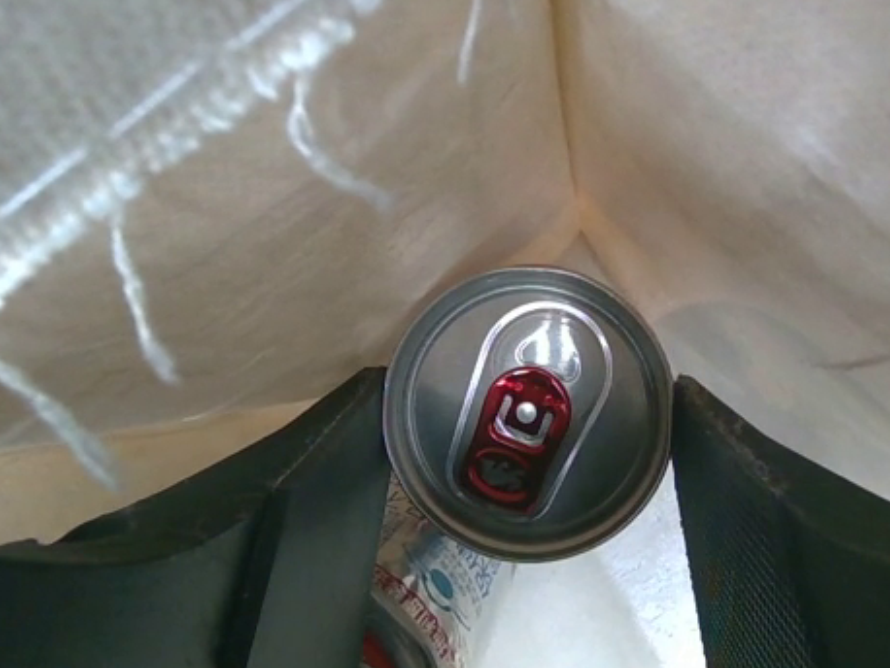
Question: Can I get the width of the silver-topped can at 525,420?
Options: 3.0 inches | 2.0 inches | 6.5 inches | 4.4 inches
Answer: 2.0 inches

